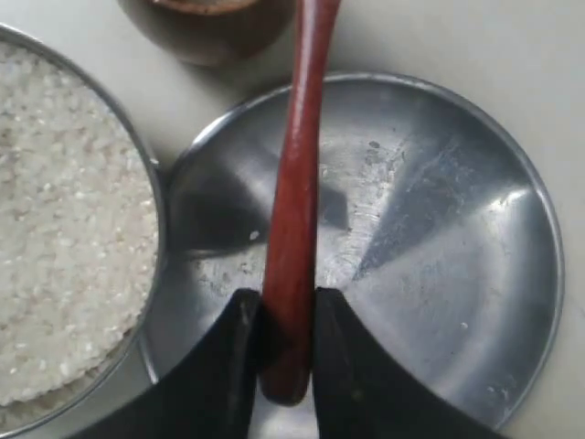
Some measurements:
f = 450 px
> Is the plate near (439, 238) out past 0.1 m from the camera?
Yes.
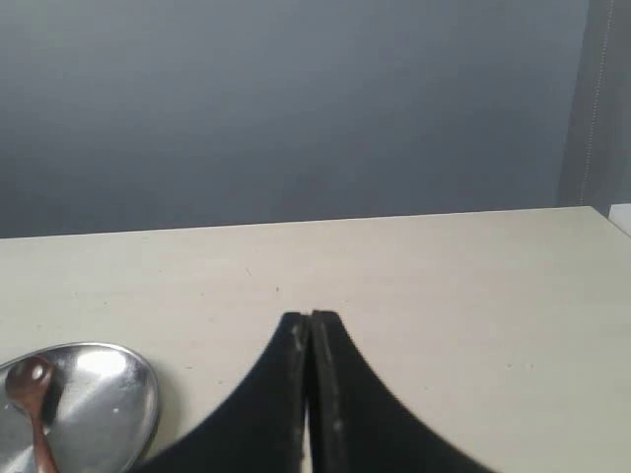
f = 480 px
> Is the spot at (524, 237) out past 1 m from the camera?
No.
